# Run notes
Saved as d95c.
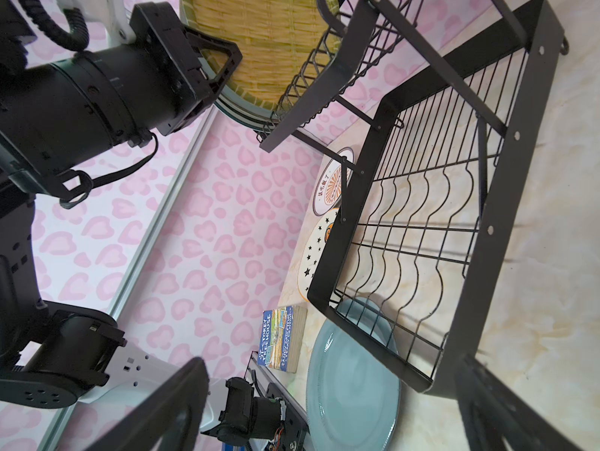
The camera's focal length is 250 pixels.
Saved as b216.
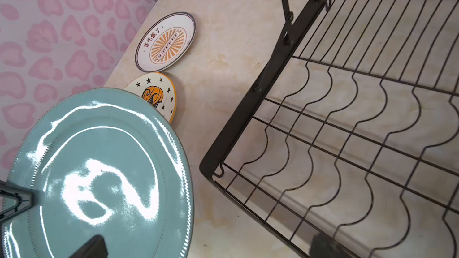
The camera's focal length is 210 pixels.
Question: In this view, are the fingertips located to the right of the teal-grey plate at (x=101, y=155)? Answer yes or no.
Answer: yes

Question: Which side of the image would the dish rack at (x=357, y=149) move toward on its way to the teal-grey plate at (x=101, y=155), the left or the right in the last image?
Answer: left

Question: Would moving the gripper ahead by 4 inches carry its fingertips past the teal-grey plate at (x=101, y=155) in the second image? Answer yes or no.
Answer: no

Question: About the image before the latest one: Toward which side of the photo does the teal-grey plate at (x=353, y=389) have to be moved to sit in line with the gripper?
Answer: left

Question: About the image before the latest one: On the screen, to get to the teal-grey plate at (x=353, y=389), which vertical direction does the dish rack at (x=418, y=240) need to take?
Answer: down

